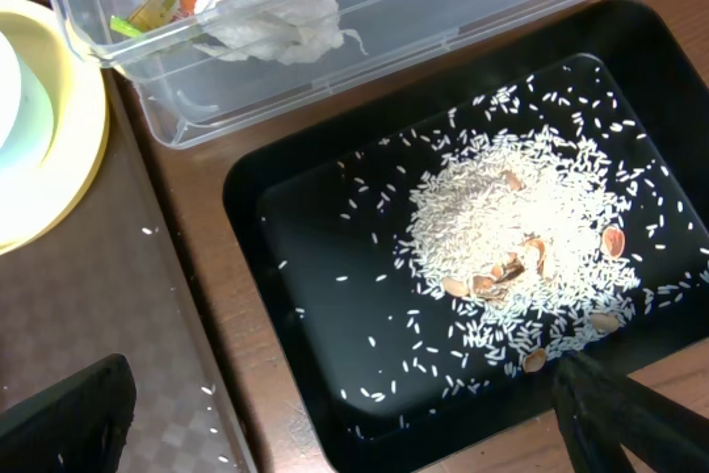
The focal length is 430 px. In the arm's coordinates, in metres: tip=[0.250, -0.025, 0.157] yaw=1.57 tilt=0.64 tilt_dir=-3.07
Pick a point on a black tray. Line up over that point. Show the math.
Black tray: pixel (611, 45)
Spot straight below the gripper: (351, 350)
Offset right in the image ≈ 0.167 m
Offset up in the image ≈ 0.189 m
Image right, in the arm's axes = (cos(yaw), sin(yaw)) = (cos(1.57), sin(1.57)) = (0.001, 1.000)
Image up, in the arm's axes = (-sin(yaw), cos(yaw)) = (-1.000, 0.001)
Move = offset right × image right + offset up × image up = 0.167 × (0.001, 1.000) + 0.189 × (-1.000, 0.001) = (-0.189, 0.167) m
New position = tip + move = (0.250, -0.025) + (-0.189, 0.167) = (0.061, 0.142) m
Length of the move = √((-0.189)² + 0.167²) = 0.252 m
Lined up before the move (within 0.02 m)? 0.252 ≥ 0.02, so no
